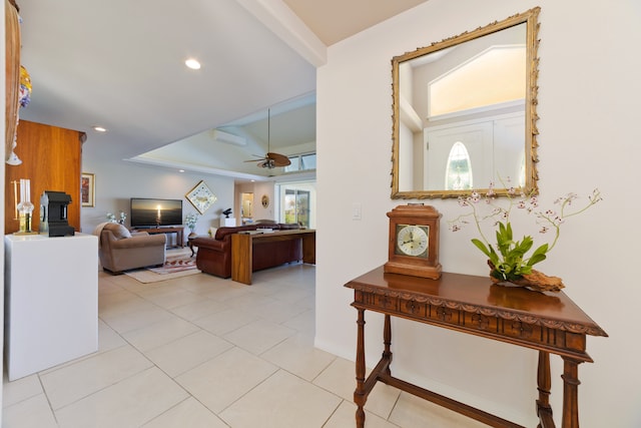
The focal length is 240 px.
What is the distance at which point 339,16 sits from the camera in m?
1.67

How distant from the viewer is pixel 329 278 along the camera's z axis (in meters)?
1.94

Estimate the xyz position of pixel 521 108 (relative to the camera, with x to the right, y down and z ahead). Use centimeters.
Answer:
(105, -55, 127)

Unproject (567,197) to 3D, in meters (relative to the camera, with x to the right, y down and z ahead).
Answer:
(1.20, -0.08, 1.18)

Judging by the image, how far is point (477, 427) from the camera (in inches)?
50.2

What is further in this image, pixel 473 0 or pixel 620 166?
pixel 473 0

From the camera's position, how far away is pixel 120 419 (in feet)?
4.24

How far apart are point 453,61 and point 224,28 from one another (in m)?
1.61

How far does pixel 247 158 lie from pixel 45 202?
744cm

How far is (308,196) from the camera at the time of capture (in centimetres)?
974

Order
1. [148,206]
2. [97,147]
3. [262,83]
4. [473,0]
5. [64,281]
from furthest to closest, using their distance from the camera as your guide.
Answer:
1. [148,206]
2. [97,147]
3. [262,83]
4. [64,281]
5. [473,0]

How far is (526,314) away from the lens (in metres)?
0.85

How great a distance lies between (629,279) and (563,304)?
19.1 inches

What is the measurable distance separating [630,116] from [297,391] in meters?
2.20

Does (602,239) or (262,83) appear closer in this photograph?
(602,239)

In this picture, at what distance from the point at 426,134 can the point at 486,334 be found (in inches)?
45.5

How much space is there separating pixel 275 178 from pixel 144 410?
807cm

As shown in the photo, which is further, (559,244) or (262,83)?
(262,83)

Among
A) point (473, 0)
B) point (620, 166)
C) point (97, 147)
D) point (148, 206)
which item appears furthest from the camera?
point (148, 206)

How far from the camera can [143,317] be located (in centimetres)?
252

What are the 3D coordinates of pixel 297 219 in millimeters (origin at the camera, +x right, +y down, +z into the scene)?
(-889, 198, 9562)

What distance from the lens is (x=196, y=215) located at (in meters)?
8.36

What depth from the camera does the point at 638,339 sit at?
3.51 ft
